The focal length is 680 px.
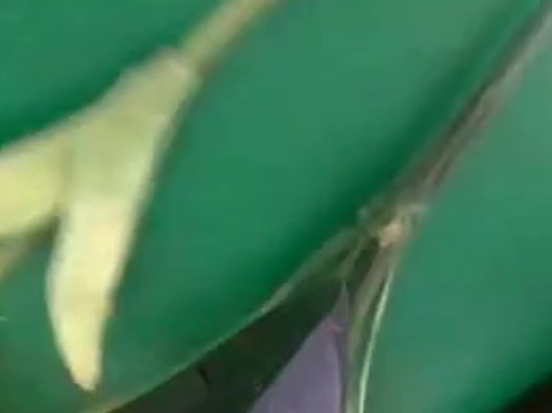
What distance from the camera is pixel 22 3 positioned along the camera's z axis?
0.538 feet

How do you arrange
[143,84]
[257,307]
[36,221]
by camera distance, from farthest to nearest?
[257,307] > [36,221] > [143,84]

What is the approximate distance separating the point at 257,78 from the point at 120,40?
1.25 inches

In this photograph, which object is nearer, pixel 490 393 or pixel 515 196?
pixel 515 196

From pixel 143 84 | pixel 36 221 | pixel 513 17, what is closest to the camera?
pixel 513 17

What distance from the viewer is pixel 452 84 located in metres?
0.163

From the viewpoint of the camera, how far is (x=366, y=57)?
16.1 centimetres

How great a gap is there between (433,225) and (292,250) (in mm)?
43

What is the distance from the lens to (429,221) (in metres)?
0.194

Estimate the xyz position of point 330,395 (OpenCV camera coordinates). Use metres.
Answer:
(0.008, 0.025, 0.091)

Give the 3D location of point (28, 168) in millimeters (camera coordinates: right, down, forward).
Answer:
(-59, -9, 184)

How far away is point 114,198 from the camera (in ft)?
0.623

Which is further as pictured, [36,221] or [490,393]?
[490,393]

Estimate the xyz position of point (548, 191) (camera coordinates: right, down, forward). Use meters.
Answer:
(0.077, -0.004, 0.182)

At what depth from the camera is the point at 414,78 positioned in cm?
16.3

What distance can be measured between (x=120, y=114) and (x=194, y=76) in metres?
0.021

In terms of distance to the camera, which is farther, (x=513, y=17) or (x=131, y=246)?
(x=131, y=246)

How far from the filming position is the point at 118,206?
7.54 inches

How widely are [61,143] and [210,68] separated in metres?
0.043

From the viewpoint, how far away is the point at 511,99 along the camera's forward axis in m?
0.164

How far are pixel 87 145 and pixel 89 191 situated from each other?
1.3 centimetres

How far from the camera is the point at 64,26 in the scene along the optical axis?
16.6 centimetres

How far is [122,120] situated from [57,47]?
0.022 metres
